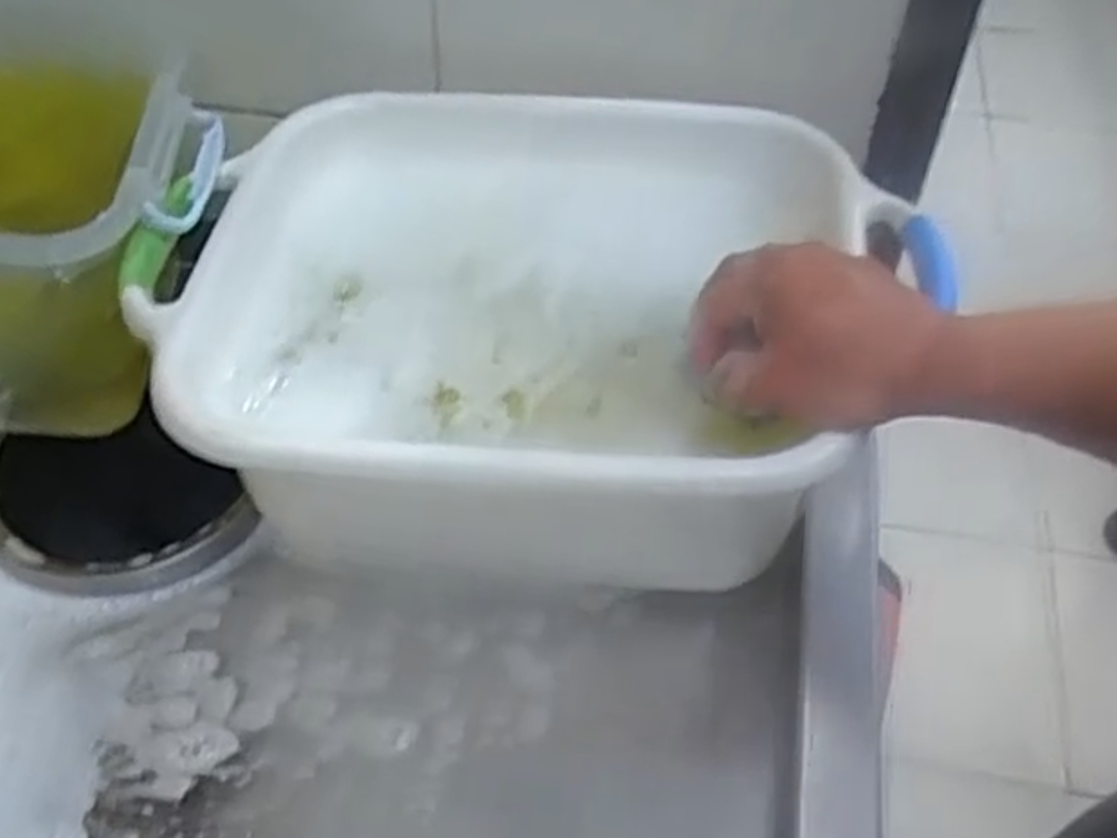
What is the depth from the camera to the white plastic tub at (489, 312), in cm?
67.5
